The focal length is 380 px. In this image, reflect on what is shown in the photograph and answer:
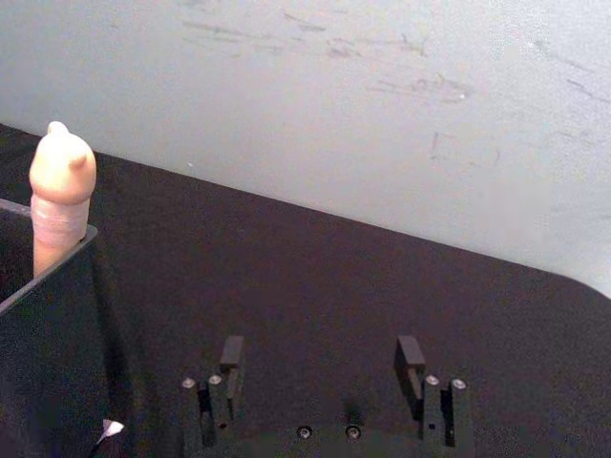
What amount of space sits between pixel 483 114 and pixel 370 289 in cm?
19.4

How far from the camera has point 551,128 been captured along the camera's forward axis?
342mm

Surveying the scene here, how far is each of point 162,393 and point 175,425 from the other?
0.070ft

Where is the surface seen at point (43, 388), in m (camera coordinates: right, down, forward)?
(-0.094, 0.058, 0.134)

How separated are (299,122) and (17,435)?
32.6 cm

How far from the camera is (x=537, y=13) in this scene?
300mm

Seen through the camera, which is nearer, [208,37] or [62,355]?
[62,355]

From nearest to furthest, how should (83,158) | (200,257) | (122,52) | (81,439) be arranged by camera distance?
(83,158) → (81,439) → (200,257) → (122,52)

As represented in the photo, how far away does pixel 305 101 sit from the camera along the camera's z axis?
37.2 cm

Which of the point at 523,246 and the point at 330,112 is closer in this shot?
the point at 330,112

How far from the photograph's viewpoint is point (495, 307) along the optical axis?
0.346 m

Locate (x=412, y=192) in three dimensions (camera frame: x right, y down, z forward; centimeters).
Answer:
(11.7, -4.0, 40.0)

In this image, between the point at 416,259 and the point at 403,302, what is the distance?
0.229 feet

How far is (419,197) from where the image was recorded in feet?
1.320

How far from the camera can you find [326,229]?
394 mm

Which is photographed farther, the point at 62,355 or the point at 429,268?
the point at 429,268

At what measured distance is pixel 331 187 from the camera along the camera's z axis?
415 mm

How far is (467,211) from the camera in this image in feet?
1.312

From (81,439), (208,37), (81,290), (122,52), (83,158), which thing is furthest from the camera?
(122,52)

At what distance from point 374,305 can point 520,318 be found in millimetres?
141

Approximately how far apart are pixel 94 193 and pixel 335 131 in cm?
24.7

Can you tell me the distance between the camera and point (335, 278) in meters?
0.335

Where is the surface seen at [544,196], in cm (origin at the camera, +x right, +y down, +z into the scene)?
(24.3, -3.4, 37.6)
